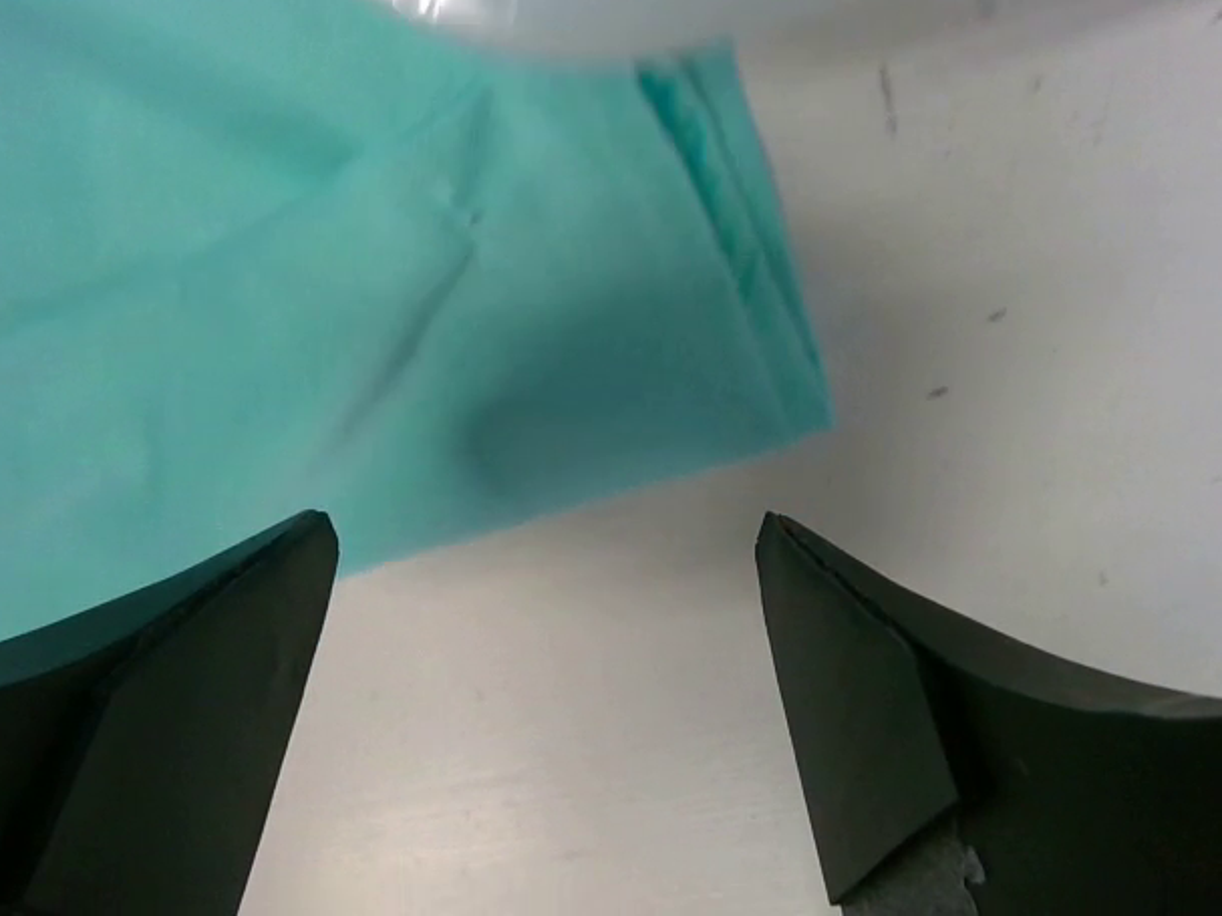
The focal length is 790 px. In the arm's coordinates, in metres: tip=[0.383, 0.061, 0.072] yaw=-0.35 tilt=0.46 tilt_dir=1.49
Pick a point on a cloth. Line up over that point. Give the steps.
Cloth: pixel (280, 252)
Where the gripper would land: (586, 405)
Gap right in the image ≈ -0.076 m
Gap up in the image ≈ 0.037 m
Image right, in the arm's axes = (cos(yaw), sin(yaw)) = (cos(-0.35), sin(-0.35)) = (0.939, -0.343)
Image up, in the arm's axes = (-sin(yaw), cos(yaw)) = (0.343, 0.939)
Move = gap right * image right + gap up * image up = -0.076 * (0.939, -0.343) + 0.037 * (0.343, 0.939) = (-0.059, 0.061) m
Goal = tip + move = (0.383, 0.061) + (-0.059, 0.061) = (0.324, 0.122) m
Length of the move = sqrt((-0.059)^2 + 0.061^2) = 0.085 m
Lined up before moving (within 0.02 m)? 0.085 >= 0.02, so no
